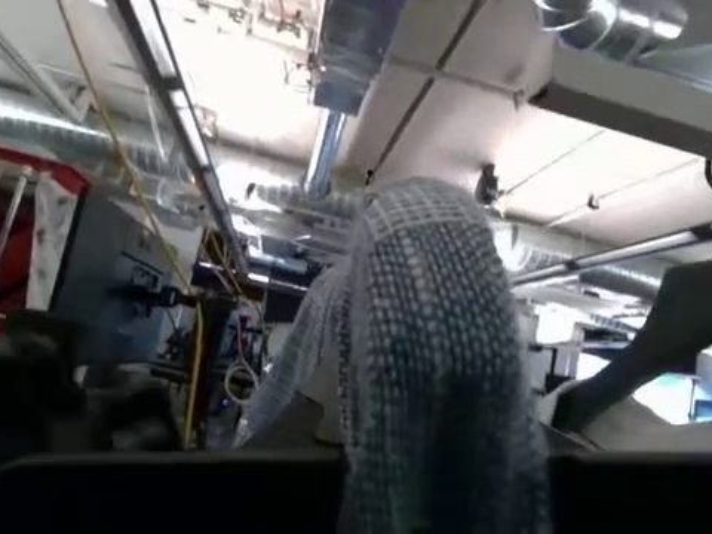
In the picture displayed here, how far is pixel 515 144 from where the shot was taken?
3.335 m

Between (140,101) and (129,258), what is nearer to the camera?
(129,258)

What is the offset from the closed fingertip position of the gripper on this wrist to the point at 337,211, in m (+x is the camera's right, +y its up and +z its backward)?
(-0.179, 0.520, -4.237)

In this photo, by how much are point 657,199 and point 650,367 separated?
153.07 inches

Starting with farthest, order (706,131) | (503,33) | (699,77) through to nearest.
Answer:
(503,33) → (699,77) → (706,131)

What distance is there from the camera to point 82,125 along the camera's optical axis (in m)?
3.860

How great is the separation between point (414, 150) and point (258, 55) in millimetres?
1371

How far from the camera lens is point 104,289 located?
1.018 meters

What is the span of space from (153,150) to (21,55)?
3.538ft

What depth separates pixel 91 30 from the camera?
3.054 m

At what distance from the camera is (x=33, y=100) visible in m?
3.888

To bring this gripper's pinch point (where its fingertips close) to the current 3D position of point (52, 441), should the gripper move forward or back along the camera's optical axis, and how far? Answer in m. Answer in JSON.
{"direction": "forward", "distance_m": 0.165}

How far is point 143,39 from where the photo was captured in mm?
1816

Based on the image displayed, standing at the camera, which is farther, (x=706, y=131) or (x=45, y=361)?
(x=45, y=361)

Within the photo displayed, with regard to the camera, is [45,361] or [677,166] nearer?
[45,361]

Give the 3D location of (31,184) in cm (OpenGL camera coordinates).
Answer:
(-134.4, 34.1, -194.4)

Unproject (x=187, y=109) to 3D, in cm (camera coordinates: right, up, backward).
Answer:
(-83.8, 78.5, -236.4)

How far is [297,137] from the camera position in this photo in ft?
12.120

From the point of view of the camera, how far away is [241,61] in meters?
2.960

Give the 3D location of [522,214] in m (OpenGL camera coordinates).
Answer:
(1.431, 0.454, -4.173)

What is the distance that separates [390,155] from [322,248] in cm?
169.7

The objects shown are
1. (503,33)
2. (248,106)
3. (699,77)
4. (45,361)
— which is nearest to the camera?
(45,361)

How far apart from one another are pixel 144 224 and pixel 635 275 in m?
4.260

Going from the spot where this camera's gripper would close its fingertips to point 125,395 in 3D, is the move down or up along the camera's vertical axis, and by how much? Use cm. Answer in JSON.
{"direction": "down", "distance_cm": 6.5}

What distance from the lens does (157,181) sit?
15.345ft

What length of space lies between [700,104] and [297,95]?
3.205 metres

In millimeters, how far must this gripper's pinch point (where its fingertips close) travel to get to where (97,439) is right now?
254
